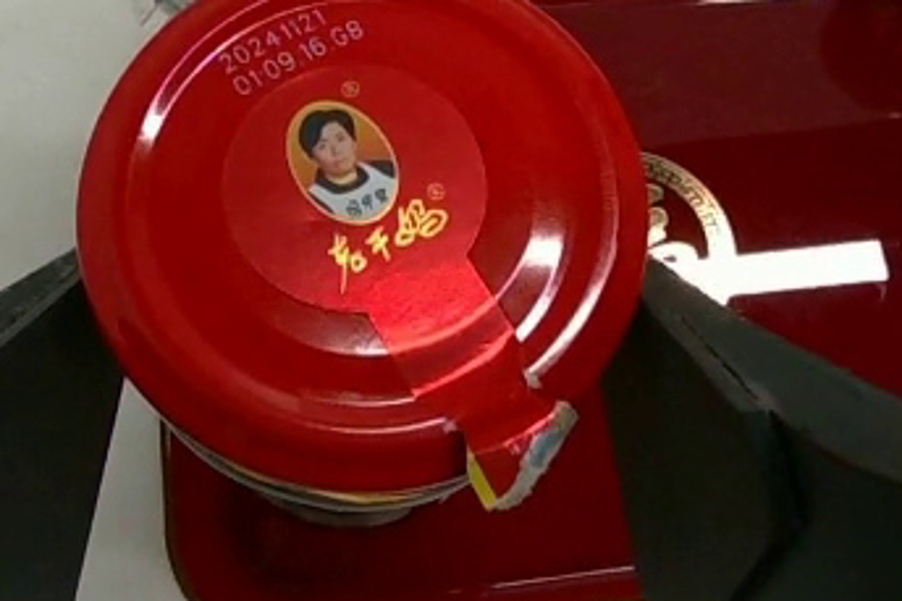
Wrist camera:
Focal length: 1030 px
Operator: How deep is the tray at (840, 90) relative to the fingertips, in the gripper's pointing direction, in centimeters?
Robot: 11.4 cm.
Operator: The tray at (840, 90), left of the hand or right of it?
Robot: Right.
Operator: How far must the fingertips go to be at the red-capped jar at (363, 187), in centimeters?
Robot: 3.9 cm.
